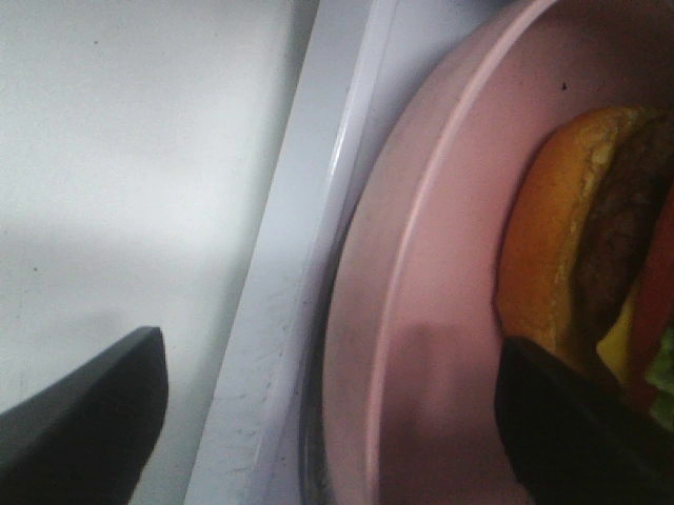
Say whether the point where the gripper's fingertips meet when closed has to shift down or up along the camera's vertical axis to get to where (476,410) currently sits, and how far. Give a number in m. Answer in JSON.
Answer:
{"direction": "down", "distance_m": 0.026}

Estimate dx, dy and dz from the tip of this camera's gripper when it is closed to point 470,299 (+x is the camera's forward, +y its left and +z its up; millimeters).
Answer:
(48, -42, 10)

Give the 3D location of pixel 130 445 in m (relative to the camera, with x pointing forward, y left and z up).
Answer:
(0.099, 0.039, -0.040)

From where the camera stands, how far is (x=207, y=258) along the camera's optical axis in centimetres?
16.8

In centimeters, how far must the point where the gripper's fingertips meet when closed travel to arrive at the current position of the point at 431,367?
5.1

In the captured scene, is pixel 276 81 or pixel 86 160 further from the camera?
pixel 276 81

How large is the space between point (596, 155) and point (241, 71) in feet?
0.360

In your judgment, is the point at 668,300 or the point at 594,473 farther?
the point at 668,300

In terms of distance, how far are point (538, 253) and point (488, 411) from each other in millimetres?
56

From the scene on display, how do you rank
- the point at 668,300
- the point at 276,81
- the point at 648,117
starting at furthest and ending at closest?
the point at 276,81 → the point at 648,117 → the point at 668,300

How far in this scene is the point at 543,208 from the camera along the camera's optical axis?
158 millimetres

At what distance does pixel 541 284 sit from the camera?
0.156m

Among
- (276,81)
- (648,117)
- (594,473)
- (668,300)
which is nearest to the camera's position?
(594,473)

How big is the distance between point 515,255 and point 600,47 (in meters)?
0.066

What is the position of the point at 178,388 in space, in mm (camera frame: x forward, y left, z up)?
(168, 50, -49)

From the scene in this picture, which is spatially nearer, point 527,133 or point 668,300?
point 668,300

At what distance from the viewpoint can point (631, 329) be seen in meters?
0.140

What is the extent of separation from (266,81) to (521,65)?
0.079 m

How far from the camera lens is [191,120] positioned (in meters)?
0.161

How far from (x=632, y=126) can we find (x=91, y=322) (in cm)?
16.3

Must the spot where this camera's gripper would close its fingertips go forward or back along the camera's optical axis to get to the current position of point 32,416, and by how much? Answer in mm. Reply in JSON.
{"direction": "back", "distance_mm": 43}

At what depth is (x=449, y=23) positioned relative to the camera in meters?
0.165

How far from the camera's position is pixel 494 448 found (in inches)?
6.74

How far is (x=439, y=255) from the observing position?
0.160m

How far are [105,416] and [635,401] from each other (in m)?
0.129

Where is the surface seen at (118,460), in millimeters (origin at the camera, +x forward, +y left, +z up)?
(94, 39, -40)

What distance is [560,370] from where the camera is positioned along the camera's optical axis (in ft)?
0.340
